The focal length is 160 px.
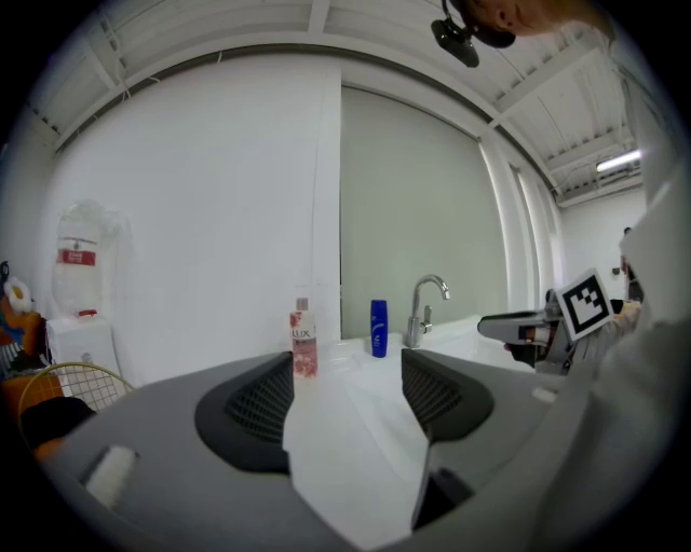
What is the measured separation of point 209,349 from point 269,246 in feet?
1.34

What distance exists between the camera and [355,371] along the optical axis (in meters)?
0.42

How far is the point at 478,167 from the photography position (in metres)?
1.08

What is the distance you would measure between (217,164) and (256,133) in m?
0.21

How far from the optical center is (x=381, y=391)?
39.7cm

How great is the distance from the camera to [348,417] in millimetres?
261

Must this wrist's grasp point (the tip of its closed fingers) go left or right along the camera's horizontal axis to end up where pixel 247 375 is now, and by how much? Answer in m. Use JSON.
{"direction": "left", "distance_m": 0.049}

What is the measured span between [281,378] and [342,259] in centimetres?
64.5

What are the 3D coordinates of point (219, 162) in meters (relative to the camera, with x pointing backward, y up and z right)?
(-0.461, 0.439, -0.499)

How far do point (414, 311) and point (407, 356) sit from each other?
20.12 inches

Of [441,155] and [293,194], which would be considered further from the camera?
[441,155]

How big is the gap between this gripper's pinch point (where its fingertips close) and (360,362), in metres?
0.41

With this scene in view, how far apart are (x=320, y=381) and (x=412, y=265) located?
2.177 ft

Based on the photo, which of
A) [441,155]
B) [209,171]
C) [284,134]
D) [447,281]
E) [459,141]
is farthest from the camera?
[459,141]

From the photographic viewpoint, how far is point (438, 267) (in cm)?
83.6

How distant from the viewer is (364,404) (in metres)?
0.34

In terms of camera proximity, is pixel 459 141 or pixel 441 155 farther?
pixel 459 141

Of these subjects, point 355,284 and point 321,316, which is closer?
point 321,316

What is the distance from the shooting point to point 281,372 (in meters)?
0.07

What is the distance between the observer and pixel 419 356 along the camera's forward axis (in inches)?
3.04

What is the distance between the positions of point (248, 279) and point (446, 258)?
97.1cm

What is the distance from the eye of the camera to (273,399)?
0.210ft

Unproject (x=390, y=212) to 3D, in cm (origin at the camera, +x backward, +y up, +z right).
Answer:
(-78.5, 31.5, 21.6)

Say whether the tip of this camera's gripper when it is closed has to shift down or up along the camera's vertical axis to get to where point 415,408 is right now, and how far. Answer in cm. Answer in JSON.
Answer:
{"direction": "down", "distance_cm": 2.1}

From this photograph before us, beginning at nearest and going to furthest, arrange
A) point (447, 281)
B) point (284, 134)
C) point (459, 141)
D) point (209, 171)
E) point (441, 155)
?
1. point (209, 171)
2. point (284, 134)
3. point (447, 281)
4. point (441, 155)
5. point (459, 141)

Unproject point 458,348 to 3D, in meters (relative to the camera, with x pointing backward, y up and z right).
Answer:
(-0.525, -0.287, 0.425)

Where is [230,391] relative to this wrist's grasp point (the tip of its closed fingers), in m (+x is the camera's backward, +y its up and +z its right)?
(0.068, 0.013, -0.048)
